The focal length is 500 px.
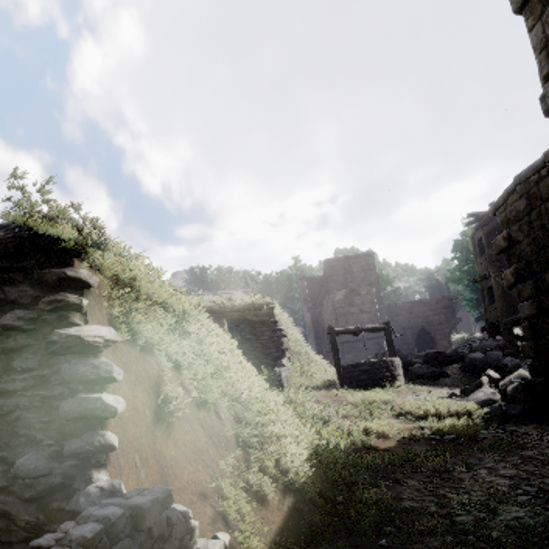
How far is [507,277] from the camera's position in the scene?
1214 cm

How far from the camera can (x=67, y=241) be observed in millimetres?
3592

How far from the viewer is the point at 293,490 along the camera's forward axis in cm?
533

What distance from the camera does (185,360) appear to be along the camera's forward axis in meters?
5.31

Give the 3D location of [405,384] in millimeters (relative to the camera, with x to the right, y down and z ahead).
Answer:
(3867, 3378, 15308)

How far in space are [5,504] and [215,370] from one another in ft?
9.13

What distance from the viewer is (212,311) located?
60.6 ft

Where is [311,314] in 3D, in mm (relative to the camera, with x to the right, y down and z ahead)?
(2930, 3476, 41670)

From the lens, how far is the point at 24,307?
366 centimetres

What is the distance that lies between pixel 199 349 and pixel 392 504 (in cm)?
297

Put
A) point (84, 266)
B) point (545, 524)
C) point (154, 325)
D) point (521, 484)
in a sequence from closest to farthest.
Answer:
point (84, 266), point (154, 325), point (545, 524), point (521, 484)

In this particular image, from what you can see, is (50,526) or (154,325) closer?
(50,526)

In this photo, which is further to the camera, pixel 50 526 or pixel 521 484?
pixel 521 484

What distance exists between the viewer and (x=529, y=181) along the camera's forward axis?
11025 millimetres

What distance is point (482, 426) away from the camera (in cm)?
983

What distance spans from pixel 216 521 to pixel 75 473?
1.50 meters

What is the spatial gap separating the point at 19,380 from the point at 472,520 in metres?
5.07

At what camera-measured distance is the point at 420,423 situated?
10.1 metres

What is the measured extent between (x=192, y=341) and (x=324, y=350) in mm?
35168

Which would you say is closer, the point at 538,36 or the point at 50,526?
the point at 50,526

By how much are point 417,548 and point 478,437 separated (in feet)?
16.7

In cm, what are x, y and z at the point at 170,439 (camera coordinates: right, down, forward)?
(-91, 143, 413)

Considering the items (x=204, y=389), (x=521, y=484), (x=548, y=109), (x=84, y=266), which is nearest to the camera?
(x=84, y=266)
